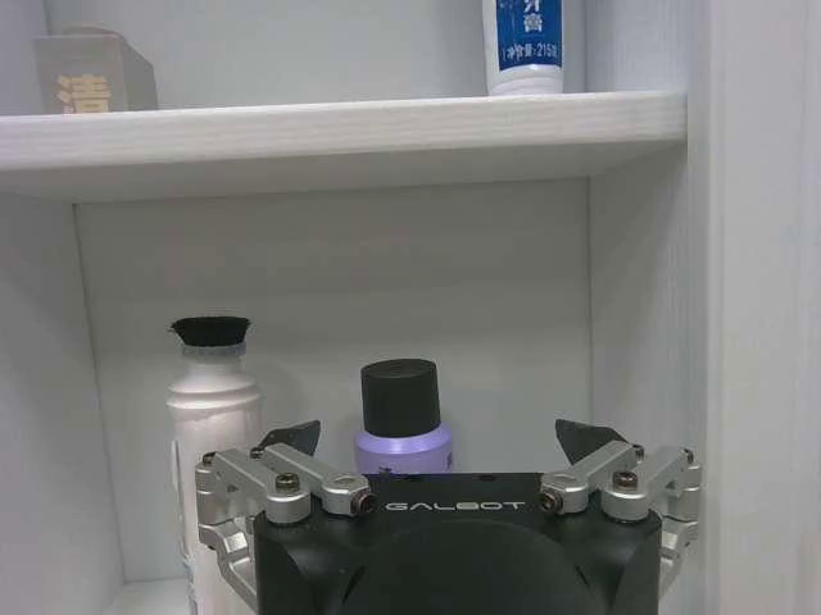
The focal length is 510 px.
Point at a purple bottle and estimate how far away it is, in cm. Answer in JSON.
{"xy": [406, 438], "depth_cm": 21.4}
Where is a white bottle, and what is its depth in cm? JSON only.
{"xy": [522, 28], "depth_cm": 21.4}
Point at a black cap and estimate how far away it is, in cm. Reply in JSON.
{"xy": [400, 387], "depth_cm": 21.2}
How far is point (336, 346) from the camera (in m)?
0.276
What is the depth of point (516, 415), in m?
0.286
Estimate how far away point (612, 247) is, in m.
0.245
